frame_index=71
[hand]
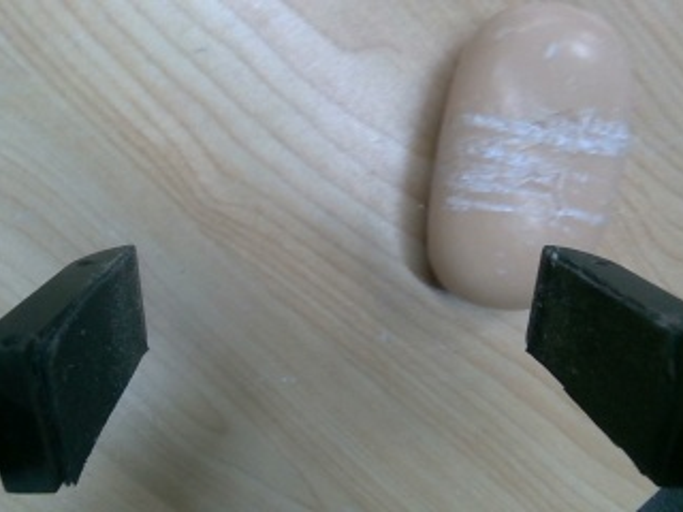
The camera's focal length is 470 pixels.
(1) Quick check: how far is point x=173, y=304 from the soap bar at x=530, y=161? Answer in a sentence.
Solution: Taking depth into account, point x=173, y=304 and the soap bar at x=530, y=161 are 11.7 cm apart.
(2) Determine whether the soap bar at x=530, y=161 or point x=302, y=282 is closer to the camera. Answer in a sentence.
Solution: For the soap bar at x=530, y=161 versus point x=302, y=282, closer to the camera is the soap bar at x=530, y=161.
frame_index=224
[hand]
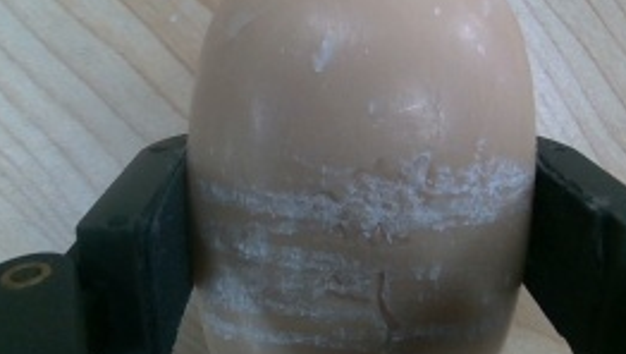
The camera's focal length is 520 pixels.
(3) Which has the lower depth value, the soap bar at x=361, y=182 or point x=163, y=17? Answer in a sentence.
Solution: Between the soap bar at x=361, y=182 and point x=163, y=17, the one that comes first in depth is the soap bar at x=361, y=182.
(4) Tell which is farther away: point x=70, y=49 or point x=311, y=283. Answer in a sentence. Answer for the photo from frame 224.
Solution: Measured from the camera, the farther of point x=70, y=49 and point x=311, y=283 is point x=70, y=49.
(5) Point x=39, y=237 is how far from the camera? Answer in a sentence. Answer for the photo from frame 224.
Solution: From where the picture was taken, point x=39, y=237 is about 13.2 cm away.
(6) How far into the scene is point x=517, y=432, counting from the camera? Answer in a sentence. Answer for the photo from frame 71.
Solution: The range from the camera to point x=517, y=432 is 17.9 cm.
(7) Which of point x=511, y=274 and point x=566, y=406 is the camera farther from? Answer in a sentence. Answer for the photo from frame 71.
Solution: From the camera's viewpoint, the farther of point x=511, y=274 and point x=566, y=406 is point x=566, y=406.
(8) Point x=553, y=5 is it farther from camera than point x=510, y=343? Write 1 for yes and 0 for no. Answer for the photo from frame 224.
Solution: 0
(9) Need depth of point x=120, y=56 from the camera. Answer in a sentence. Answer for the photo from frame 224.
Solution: By my estimate, point x=120, y=56 is 11.9 cm from the camera.
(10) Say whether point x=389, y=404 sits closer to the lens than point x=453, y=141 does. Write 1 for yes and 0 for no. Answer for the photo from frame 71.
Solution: 0
